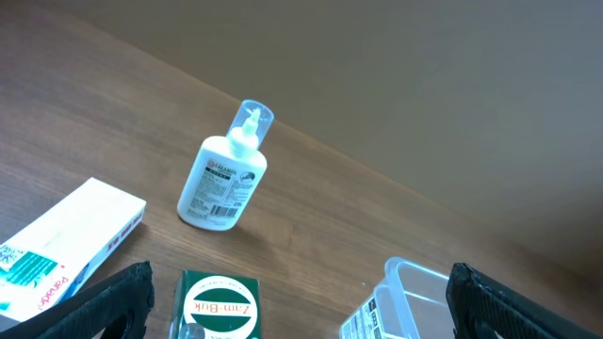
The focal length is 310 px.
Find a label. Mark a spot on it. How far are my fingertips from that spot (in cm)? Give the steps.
Where the fingertips would meet: pixel (300, 278), depth ≈ 9.5 cm
Label: pixel (227, 184), depth ≈ 28.1 cm
Forward = object depth − fingertip depth = 28.1 − 9.5 = 18.6 cm
Right of the fingertips ≈ -6.9 cm
Down from the fingertips ≈ -2.1 cm
Total distance = √(forward² + right² + down²) = √(18.6² + (-6.9)² + (-2.1)²) = 19.9 cm
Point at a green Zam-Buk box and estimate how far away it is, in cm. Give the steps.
Location: (217, 300)
Edge pixels: (174, 304), (259, 304)
Size in pixels = 259 − 174 = 85 px
True size ≈ 6.4 cm
Distance = focal length × true size ÷ size in pixels = 310 × 6.4 ÷ 85 = 23.3 cm
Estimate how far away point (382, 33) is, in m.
0.523
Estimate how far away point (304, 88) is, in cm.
57.9
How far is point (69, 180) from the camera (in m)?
0.279
